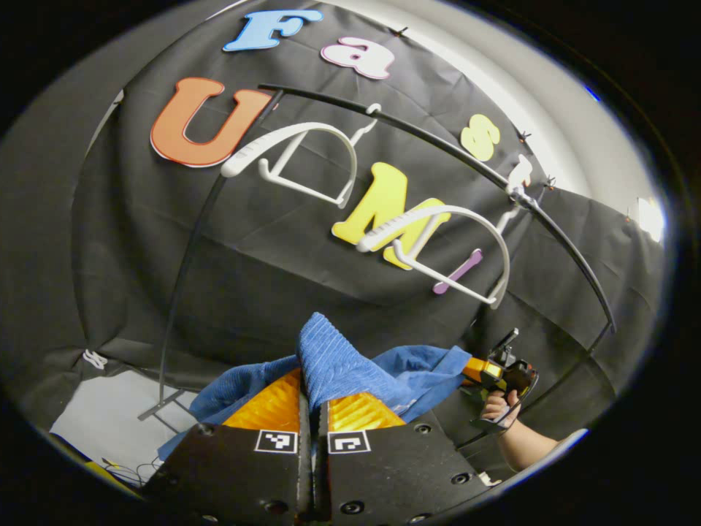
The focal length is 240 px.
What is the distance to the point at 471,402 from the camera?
1008 millimetres

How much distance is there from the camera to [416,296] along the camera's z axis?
875 mm

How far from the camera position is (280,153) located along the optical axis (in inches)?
19.20

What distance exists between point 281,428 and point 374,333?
2.937 ft

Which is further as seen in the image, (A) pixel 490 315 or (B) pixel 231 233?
(A) pixel 490 315

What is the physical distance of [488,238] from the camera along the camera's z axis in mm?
858

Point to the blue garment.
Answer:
(339, 365)

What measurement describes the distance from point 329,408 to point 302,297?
64.0 centimetres

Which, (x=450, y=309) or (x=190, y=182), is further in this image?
(x=450, y=309)

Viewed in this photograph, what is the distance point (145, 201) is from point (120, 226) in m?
0.12

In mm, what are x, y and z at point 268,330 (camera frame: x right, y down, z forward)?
(-279, 267, 739)

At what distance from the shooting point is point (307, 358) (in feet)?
0.39

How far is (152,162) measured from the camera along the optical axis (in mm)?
357

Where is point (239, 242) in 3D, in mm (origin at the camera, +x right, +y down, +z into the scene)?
(-290, -65, 565)

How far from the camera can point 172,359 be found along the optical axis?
0.67 meters

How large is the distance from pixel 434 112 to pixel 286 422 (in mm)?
821

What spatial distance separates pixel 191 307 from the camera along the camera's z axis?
1.981ft

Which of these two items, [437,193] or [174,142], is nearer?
[174,142]
